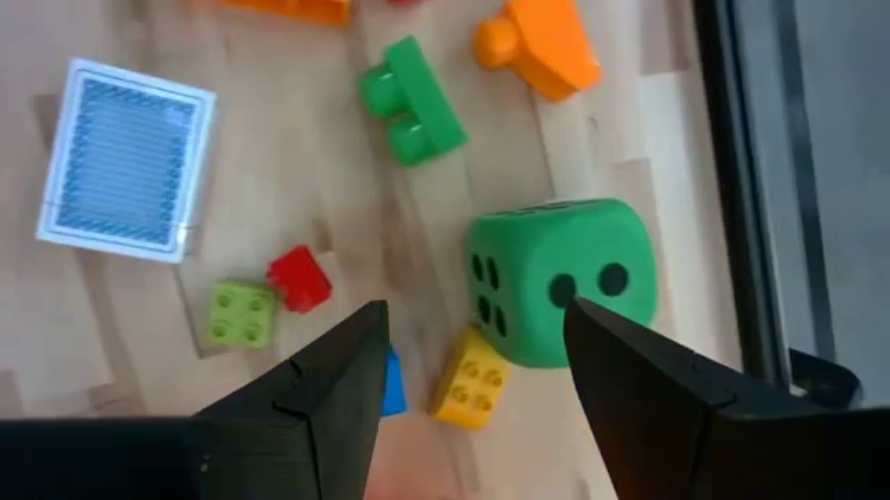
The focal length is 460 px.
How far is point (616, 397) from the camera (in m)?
0.081
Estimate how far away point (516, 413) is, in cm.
30.0
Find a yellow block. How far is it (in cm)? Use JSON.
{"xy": [473, 375], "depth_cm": 27.0}
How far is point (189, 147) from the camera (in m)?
0.231
